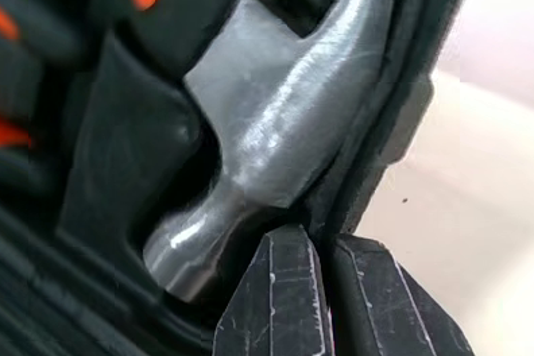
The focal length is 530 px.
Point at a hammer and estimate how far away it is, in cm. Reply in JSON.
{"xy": [279, 95], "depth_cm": 9.1}
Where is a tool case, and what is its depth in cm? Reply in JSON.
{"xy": [31, 273], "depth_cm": 12.8}
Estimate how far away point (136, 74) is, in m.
0.100
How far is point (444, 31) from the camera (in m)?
0.087
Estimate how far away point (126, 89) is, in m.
0.109
